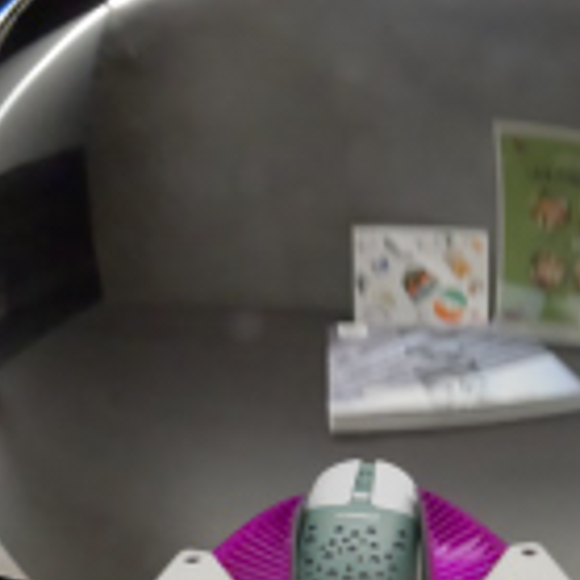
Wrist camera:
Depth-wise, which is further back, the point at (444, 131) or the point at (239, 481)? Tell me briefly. Looks like the point at (444, 131).
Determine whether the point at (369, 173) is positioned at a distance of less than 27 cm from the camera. No.
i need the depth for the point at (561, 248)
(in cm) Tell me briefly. Maybe 39.8 cm.
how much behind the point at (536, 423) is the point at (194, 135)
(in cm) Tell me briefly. Around 37.2 cm, I think.
